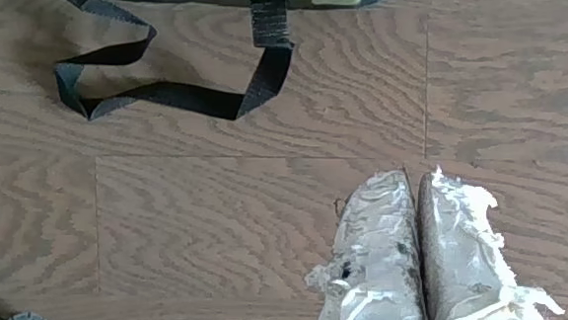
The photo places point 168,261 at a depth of 591mm.
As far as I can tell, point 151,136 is 596mm from the camera.
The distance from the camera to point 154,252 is 593mm.
